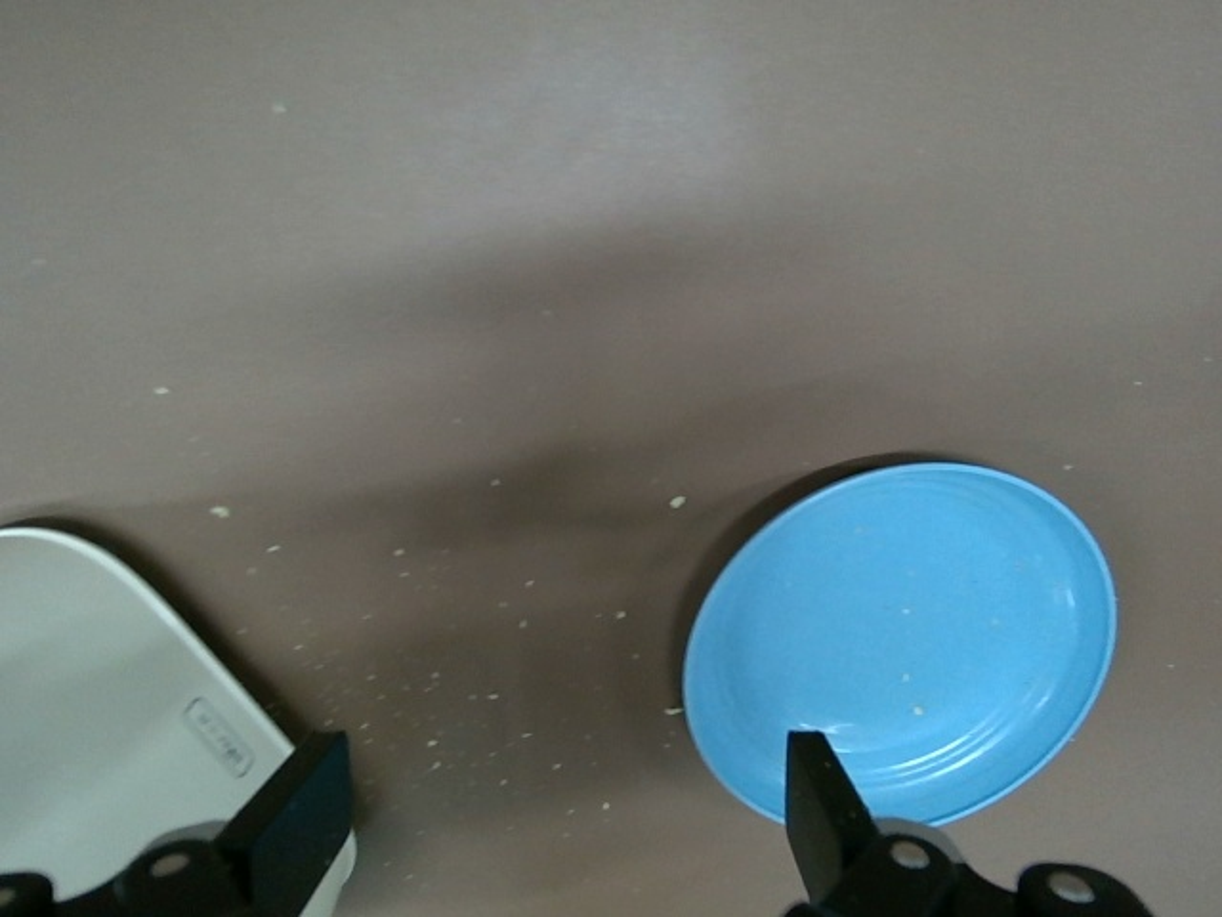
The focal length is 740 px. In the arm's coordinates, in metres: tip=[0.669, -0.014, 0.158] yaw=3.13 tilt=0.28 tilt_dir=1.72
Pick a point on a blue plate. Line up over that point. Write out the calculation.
Blue plate: at (902, 640)
Spot straight below the gripper: (574, 472)
Gap right in the image ≈ 0.153 m
Gap up in the image ≈ -0.089 m
Image right, in the arm's axes = (cos(yaw), sin(yaw)) = (cos(3.13), sin(3.13)) = (-1.000, 0.012)
Image up, in the arm's axes = (-sin(yaw), cos(yaw)) = (-0.012, -1.000)
Move = gap right × image right + gap up × image up = 0.153 × (-1.000, 0.012) + (-0.089) × (-0.012, -1.000) = (-0.152, 0.091) m
Target = tip + move = (0.669, -0.014) + (-0.152, 0.091) = (0.517, 0.077) m
Length of the move = √((-0.152)² + 0.091²) = 0.177 m
Already lined up (within 0.02 m)? 0.177 ≥ 0.02, so no
